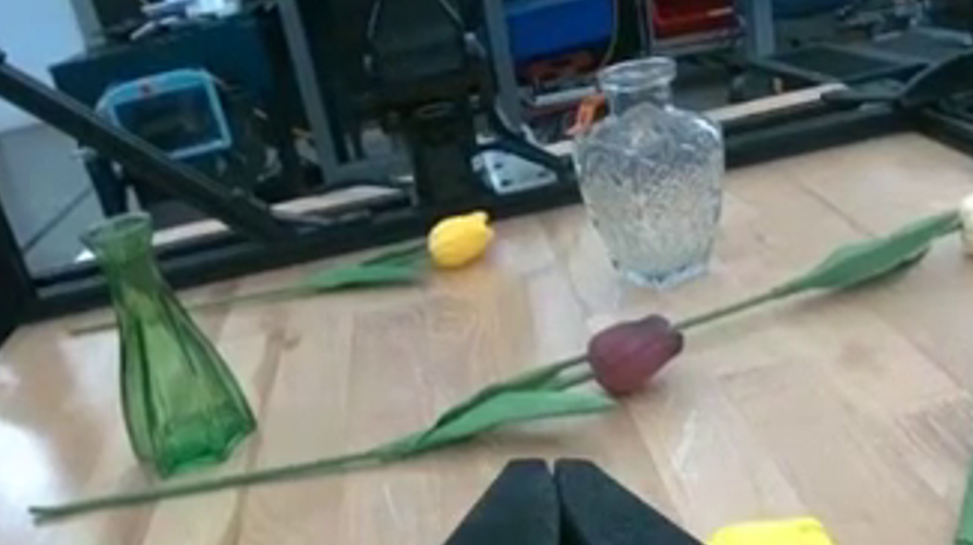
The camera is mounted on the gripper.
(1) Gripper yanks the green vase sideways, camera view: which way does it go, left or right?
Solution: Right
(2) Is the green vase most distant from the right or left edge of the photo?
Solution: Right
